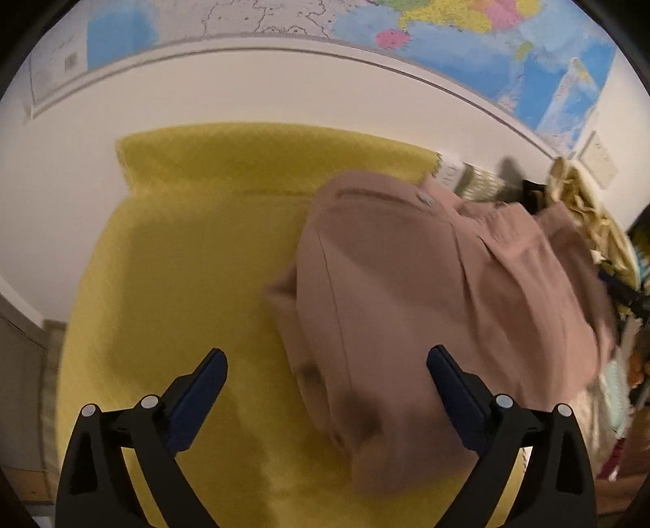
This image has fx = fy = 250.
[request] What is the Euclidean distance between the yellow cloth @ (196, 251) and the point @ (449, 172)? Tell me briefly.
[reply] ~0.34m
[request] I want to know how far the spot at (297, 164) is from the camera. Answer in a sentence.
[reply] It's roughly 0.27m from the lens.
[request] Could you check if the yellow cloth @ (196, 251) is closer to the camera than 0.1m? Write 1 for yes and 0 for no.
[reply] 0
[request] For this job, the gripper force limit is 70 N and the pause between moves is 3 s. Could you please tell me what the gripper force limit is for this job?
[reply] 70 N
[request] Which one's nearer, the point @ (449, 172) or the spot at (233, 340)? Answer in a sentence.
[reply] It's the spot at (233, 340).
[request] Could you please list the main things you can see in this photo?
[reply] Folded garment, yellow cover, wall map, gripper jaws, piled fabrics
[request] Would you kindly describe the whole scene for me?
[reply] A dusty pink garment lies loosely folded on a yellow fabric-covered surface against a white wall. Part of a colourful map hangs on the wall above, and more fabrics are piled at the right. Black gripper jaws with dark fingertips reach in from the bottom of the view.
